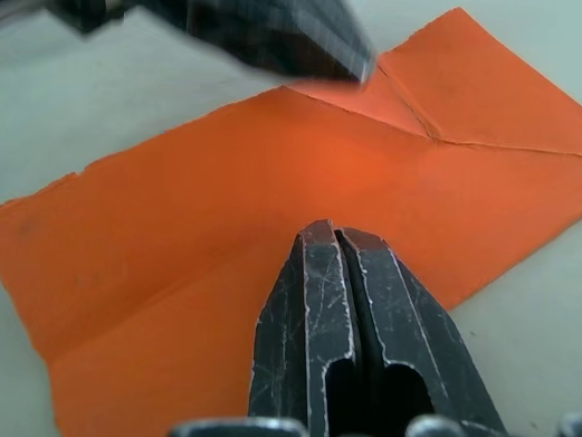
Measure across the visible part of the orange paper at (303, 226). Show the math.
Real span ≈ 16.1 cm
Edges: (38, 349), (574, 102)
Span in the image = √((574 - 38)² + (349 - 102)²) = 590 px
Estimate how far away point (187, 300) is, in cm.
9.7
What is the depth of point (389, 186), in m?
0.12
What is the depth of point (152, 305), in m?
0.10
